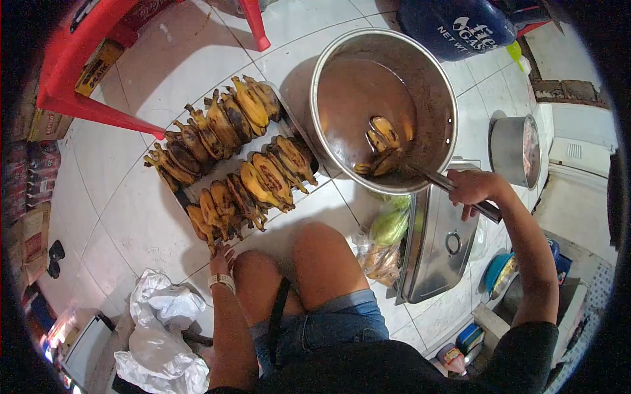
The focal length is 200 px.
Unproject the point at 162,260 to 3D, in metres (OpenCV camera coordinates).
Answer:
(-0.507, 0.201, 0.510)

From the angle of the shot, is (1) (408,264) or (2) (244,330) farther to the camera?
(1) (408,264)

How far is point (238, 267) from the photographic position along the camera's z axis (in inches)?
18.68

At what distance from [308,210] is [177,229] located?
0.41 meters

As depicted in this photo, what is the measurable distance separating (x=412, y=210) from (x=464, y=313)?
104.4cm

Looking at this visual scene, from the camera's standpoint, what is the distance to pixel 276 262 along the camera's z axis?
49.3 cm

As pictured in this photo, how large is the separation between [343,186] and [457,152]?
0.48 meters

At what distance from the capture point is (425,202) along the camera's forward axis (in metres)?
0.49

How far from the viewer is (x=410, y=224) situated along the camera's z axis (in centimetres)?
53.4

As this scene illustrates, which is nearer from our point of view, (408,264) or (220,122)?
(220,122)

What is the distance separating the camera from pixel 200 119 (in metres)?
0.34

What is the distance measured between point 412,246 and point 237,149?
55.2cm

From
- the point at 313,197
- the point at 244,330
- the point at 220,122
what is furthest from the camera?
the point at 313,197

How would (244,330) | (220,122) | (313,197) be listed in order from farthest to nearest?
1. (313,197)
2. (220,122)
3. (244,330)

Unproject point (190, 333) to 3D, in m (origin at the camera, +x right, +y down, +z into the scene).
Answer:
(-0.545, 0.586, 0.611)

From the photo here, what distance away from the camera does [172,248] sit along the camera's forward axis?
51.4 centimetres

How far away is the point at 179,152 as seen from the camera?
36.4cm

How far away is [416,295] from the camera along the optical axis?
0.57m

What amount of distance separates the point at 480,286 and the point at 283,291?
1.20 m

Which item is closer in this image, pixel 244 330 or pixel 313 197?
pixel 244 330

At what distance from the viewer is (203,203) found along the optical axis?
405 mm

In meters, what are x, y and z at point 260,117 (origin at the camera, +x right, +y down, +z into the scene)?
(-0.110, -0.169, 0.376)

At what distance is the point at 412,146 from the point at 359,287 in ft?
1.25
